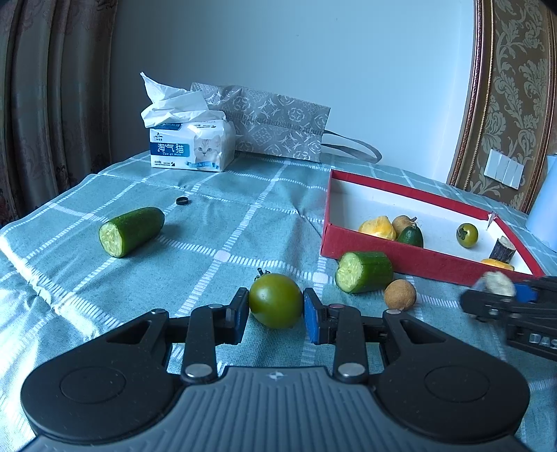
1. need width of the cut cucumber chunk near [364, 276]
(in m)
0.03 m
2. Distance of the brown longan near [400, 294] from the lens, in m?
Its depth is about 0.18 m.
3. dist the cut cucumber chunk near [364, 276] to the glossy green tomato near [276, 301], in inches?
About 3 in apart.
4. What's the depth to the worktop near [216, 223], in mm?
277 mm.
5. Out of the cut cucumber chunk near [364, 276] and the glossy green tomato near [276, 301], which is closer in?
The nearer one is the glossy green tomato.
